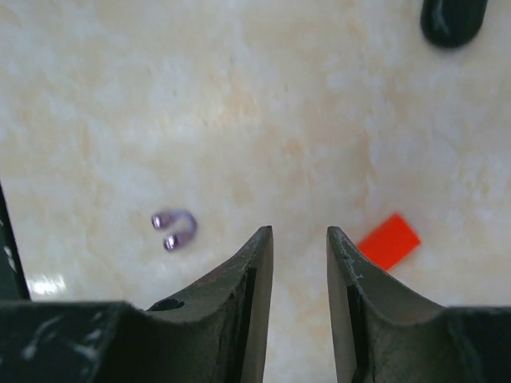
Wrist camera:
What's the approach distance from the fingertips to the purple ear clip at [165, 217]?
About 6.5 centimetres.

